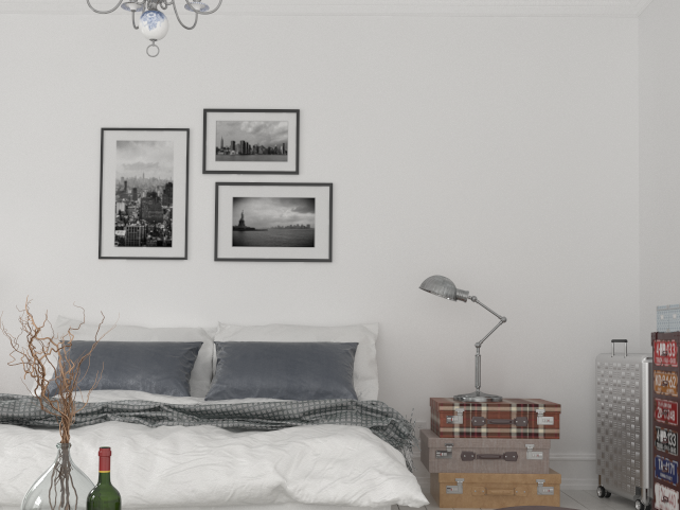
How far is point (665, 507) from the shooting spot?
4.40m

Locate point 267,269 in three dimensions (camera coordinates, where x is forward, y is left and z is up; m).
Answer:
(5.75, 0.44, -0.09)

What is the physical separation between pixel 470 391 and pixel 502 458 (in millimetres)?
805

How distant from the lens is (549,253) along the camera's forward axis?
227 inches

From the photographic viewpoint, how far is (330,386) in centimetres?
499

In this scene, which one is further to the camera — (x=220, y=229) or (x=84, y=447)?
(x=220, y=229)

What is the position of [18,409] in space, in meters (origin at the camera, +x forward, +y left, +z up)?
(3.80, 1.32, -0.63)

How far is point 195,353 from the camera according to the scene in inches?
209

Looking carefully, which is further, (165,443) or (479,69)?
(479,69)

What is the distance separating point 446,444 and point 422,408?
74 cm

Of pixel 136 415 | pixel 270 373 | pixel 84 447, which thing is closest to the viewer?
pixel 84 447

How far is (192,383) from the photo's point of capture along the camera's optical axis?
17.4ft

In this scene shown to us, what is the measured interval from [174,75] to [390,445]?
125 inches

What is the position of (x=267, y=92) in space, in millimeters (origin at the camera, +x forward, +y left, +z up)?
(5851, 449, 998)

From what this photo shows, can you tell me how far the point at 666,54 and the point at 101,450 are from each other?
4293 millimetres

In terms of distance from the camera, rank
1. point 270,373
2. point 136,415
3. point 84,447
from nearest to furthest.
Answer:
point 84,447 → point 136,415 → point 270,373

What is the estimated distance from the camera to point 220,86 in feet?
19.2

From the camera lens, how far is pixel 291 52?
5.87 meters

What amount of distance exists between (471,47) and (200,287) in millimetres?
2234

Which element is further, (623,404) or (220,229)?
(220,229)

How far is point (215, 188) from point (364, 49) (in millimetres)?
1261

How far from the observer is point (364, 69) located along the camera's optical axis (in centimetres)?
587

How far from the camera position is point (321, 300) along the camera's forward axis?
18.8 ft
